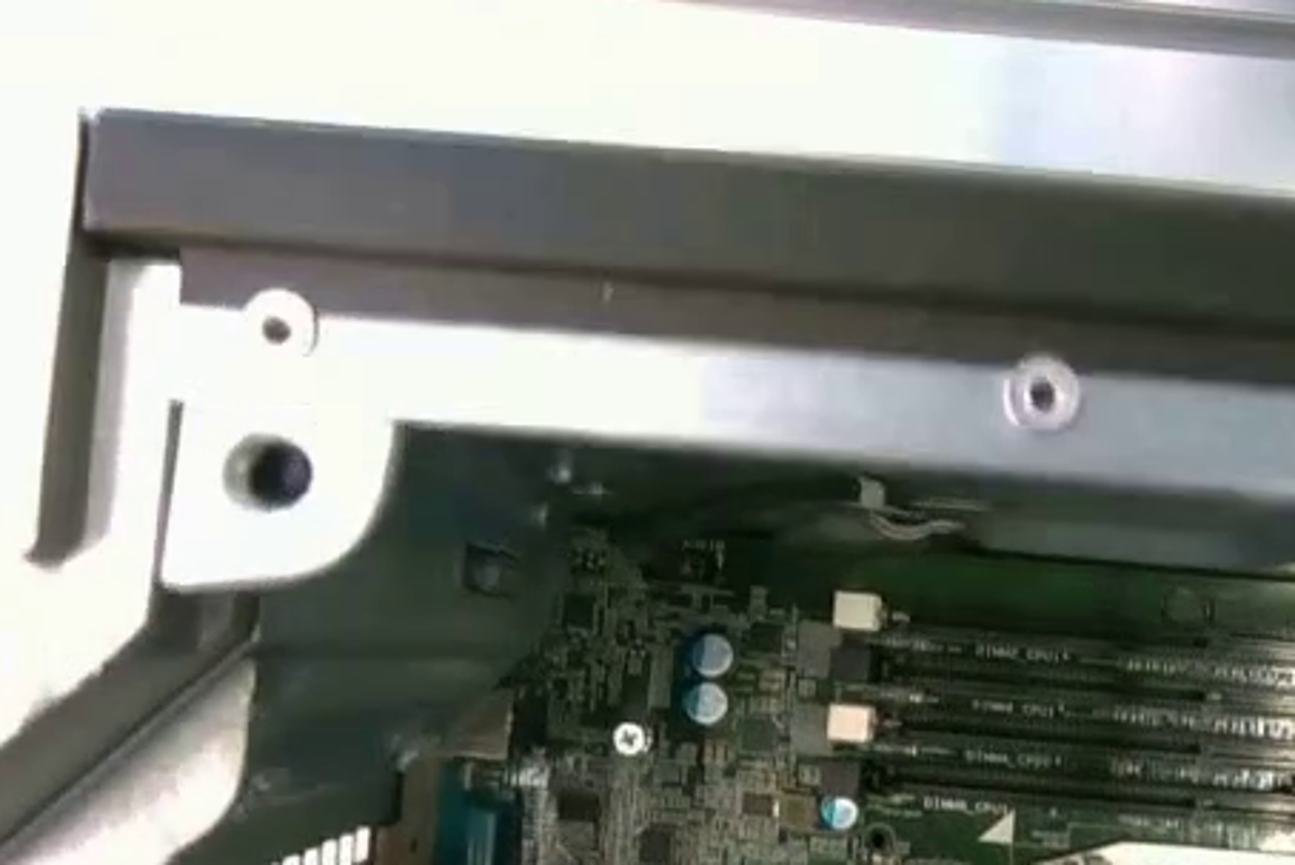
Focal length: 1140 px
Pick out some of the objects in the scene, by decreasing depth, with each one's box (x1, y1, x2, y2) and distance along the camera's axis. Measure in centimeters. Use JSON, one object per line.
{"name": "blue silver capacitor", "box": [685, 631, 736, 679], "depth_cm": 21.3}
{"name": "blue silver capacitor", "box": [682, 682, 730, 728], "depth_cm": 21.2}

